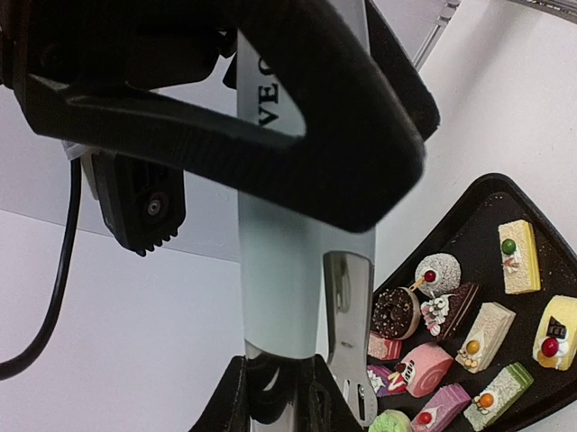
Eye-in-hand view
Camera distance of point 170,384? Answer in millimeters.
Approx. 460 millimeters
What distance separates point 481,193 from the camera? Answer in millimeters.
Approx. 288 millimeters
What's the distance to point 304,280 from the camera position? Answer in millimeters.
Approx. 74 millimeters
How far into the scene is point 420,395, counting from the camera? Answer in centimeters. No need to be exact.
Approx. 28 centimeters
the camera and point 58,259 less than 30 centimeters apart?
No
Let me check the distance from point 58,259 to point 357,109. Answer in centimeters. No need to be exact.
Approx. 70 centimeters
